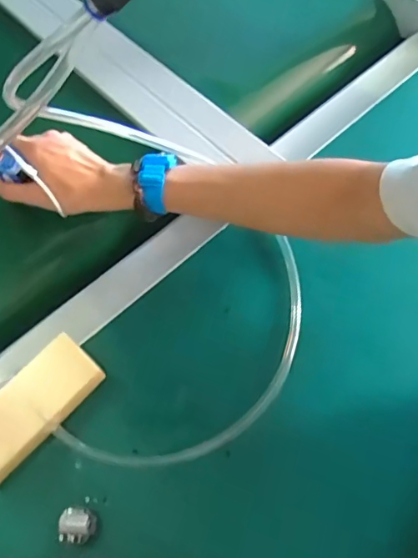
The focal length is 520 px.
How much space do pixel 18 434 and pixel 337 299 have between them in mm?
290

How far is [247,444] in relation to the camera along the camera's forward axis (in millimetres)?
440

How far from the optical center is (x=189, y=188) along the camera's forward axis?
1.509 feet

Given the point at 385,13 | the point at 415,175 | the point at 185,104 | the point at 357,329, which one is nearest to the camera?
the point at 415,175

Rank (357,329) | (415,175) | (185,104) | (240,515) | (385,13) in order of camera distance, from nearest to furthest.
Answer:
(415,175), (240,515), (357,329), (185,104), (385,13)

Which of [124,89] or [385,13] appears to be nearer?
[124,89]

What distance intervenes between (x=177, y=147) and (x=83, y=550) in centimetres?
36.6

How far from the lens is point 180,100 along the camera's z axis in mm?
603

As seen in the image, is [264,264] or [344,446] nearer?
[344,446]

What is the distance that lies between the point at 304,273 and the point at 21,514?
0.309 meters

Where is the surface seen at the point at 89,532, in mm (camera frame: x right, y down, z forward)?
(-89, 186, 406)

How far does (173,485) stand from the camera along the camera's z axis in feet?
1.412

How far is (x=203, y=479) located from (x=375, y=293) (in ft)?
0.702

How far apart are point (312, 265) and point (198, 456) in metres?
0.192

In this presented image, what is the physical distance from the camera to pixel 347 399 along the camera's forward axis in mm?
451

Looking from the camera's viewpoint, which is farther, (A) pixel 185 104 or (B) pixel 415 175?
(A) pixel 185 104

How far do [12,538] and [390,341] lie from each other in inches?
13.41

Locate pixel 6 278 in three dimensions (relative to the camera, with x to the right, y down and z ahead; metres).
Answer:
(-0.226, -0.001, 0.573)

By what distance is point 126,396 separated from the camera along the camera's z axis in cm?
45.6

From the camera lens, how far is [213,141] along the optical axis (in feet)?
1.894

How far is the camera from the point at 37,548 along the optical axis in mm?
418

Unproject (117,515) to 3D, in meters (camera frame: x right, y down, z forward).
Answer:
(-0.072, 0.180, 0.423)

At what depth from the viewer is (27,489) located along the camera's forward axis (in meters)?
0.431
